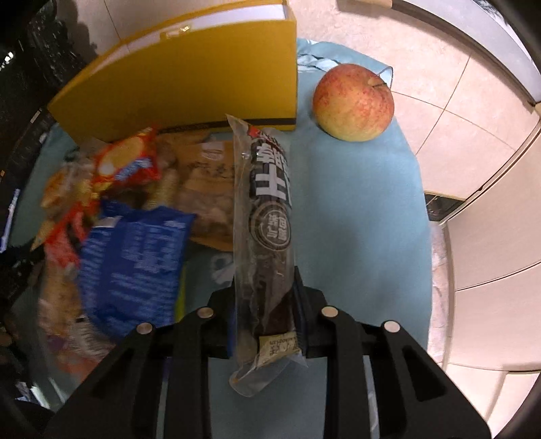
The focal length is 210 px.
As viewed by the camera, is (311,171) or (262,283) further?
(311,171)

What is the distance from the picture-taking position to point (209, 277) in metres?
0.147

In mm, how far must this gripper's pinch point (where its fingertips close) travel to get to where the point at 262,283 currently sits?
35

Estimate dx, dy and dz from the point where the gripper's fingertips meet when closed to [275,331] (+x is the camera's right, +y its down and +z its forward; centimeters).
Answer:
(0.3, 1.6, -4.1)

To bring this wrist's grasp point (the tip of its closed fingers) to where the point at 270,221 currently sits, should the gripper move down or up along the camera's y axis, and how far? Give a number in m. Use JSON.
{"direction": "up", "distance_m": 0.036}

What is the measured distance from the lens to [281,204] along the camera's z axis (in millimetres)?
112

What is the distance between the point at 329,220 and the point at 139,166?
5.92 inches

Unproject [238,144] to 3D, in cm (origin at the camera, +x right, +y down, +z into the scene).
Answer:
(-1.8, -4.6, 12.0)

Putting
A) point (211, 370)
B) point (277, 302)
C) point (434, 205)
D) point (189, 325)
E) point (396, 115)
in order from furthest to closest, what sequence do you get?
1. point (434, 205)
2. point (396, 115)
3. point (211, 370)
4. point (277, 302)
5. point (189, 325)

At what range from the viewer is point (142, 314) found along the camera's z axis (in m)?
0.096

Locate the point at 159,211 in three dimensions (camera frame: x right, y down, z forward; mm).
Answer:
(-73, -6, 127)

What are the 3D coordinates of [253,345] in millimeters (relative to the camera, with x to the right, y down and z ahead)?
(-7, 59, 85)

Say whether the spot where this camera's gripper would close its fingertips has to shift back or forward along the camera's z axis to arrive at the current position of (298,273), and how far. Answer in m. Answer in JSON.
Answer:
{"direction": "back", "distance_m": 0.019}

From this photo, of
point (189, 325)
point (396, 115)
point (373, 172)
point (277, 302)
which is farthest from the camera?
point (396, 115)

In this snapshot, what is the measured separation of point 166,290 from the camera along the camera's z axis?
105mm

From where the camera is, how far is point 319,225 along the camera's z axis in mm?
157

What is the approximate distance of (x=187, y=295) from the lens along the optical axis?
0.467 feet

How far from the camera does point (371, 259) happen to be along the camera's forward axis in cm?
14.2

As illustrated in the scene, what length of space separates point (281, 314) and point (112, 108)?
24.8cm

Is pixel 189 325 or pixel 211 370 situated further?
pixel 211 370

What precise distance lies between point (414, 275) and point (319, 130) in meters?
0.164

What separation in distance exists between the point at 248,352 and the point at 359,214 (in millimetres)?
130

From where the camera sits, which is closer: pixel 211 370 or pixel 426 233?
pixel 211 370

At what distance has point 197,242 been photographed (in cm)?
15.9

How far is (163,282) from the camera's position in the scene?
0.106m

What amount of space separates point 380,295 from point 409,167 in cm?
13.2

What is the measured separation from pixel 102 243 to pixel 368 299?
0.608ft
